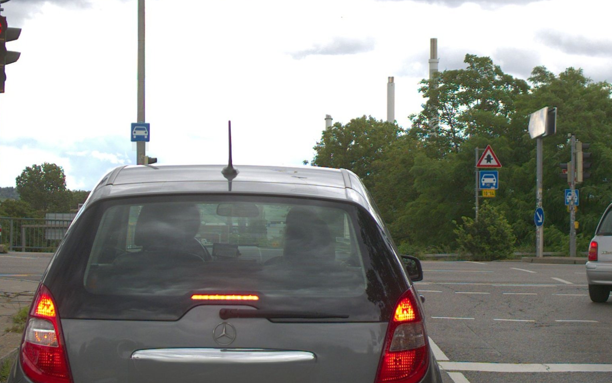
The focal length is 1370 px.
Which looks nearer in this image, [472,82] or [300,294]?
[300,294]

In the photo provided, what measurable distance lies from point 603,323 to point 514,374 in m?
4.94

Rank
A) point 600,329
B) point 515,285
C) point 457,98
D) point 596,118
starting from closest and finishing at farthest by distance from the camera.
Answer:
point 600,329, point 515,285, point 596,118, point 457,98

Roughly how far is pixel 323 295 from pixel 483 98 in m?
70.3

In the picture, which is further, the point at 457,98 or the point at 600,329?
the point at 457,98

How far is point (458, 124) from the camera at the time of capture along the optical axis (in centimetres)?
7492

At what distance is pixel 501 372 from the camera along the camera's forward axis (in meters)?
11.2

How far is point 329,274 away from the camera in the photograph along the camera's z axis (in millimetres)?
5063

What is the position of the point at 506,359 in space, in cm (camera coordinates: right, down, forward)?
(177, 147, 1212)

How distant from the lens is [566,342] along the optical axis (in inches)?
530

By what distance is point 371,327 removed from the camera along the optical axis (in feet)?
17.0

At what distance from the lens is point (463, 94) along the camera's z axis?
72.8m

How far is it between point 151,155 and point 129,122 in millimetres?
2921

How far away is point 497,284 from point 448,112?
5448 cm

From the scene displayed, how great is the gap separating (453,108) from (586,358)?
62027mm

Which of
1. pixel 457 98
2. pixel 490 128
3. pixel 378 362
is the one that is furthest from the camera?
pixel 457 98

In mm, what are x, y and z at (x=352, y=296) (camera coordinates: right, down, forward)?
(172, 387, 5128)

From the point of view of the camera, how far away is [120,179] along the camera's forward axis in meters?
5.69

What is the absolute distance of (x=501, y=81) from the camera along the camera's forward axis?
2892 inches

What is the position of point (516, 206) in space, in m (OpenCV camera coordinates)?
(8.48, 0.60, 55.32)

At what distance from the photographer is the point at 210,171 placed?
20.3 ft

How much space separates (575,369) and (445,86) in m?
66.0
